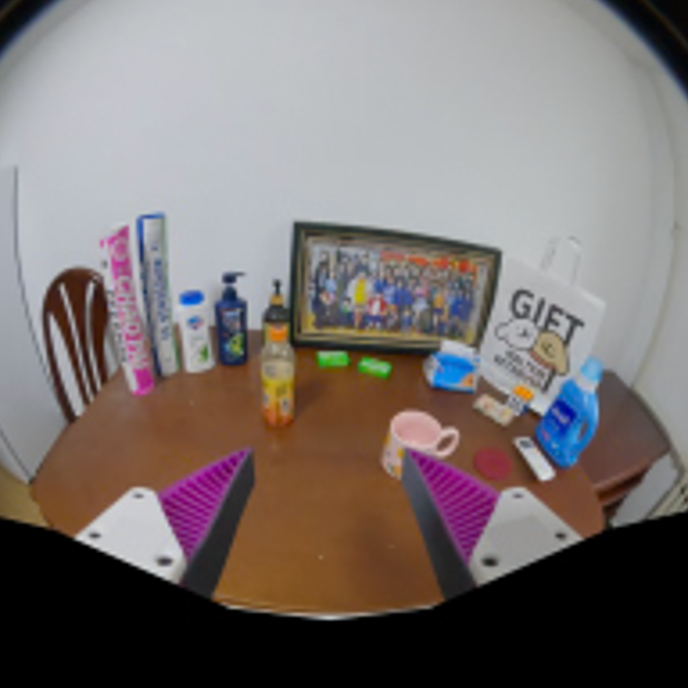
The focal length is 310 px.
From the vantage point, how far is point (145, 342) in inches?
23.67

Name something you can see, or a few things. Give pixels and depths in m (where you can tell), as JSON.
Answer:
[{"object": "dark pump bottle", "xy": [234, 317], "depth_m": 0.728}, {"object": "pink mug", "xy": [417, 442]}, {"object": "wooden chair", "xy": [77, 331], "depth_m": 0.774}, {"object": "round wooden table", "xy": [324, 492], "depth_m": 0.497}, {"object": "orange bottle", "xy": [277, 378], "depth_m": 0.563}, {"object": "gift bag", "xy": [546, 324], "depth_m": 0.675}]

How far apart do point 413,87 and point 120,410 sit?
115.1cm

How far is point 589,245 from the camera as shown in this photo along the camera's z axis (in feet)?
2.907

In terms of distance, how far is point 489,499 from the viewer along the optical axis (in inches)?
3.79

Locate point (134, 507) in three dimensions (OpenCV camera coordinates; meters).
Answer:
(-0.069, 0.055, 0.075)

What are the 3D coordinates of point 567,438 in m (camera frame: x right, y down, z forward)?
(0.514, 0.220, 0.550)

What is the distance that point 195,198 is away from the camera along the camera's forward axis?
766 millimetres

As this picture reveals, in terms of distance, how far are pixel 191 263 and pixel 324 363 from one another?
0.512m

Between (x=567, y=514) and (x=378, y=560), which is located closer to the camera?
(x=378, y=560)

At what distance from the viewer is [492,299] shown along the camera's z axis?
3.004 feet

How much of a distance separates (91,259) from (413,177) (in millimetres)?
1106

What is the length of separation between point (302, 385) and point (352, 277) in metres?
0.329

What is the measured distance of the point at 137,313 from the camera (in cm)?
56.3

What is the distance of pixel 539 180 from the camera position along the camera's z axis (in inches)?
30.90

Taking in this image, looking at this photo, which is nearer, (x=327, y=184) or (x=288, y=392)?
(x=288, y=392)

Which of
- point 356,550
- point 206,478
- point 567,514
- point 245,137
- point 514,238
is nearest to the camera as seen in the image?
point 206,478

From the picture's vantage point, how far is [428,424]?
0.564 meters
